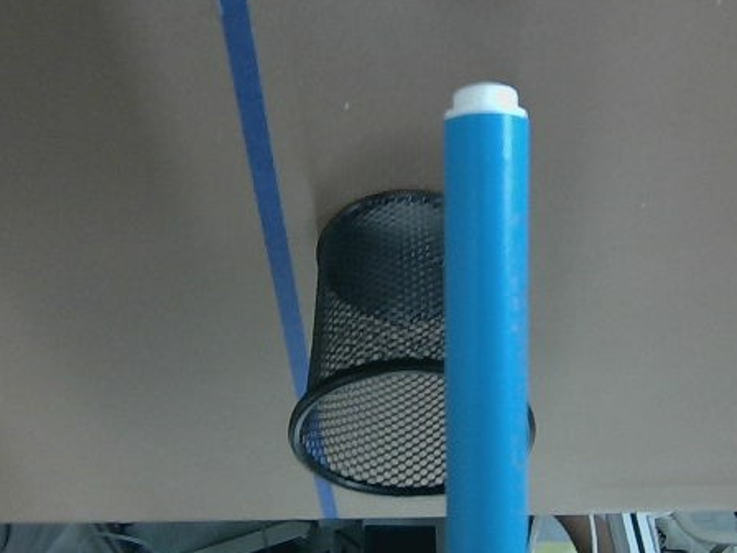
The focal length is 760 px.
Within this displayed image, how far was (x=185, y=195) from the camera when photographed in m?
0.336

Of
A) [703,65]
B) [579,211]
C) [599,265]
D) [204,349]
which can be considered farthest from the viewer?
[204,349]

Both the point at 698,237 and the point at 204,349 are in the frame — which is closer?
the point at 698,237

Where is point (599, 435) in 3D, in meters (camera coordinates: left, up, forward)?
(-0.150, -0.103, 0.484)

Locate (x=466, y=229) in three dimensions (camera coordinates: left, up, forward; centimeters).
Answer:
(-1.5, 0.7, 11.7)

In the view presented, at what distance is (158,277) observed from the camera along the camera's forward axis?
37.5 cm

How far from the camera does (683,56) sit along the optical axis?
0.912 feet

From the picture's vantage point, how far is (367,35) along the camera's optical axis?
0.916 feet

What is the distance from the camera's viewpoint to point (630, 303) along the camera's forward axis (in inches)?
15.14

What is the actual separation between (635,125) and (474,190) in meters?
0.214

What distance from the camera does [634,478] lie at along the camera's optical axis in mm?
524

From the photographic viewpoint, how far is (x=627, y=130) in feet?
0.996

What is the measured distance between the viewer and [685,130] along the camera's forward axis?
0.302m

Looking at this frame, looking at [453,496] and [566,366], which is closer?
[453,496]

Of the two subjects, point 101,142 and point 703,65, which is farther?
point 101,142

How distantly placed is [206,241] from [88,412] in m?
0.176

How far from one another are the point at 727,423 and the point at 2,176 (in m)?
0.429

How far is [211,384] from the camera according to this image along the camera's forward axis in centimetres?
44.3

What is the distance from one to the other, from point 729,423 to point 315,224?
0.304 meters

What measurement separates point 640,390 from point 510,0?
0.268 meters

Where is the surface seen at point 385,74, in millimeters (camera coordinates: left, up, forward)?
(-7, 77, 291)

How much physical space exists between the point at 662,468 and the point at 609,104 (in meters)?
0.315

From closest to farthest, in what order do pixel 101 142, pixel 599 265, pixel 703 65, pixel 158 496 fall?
1. pixel 703 65
2. pixel 101 142
3. pixel 599 265
4. pixel 158 496
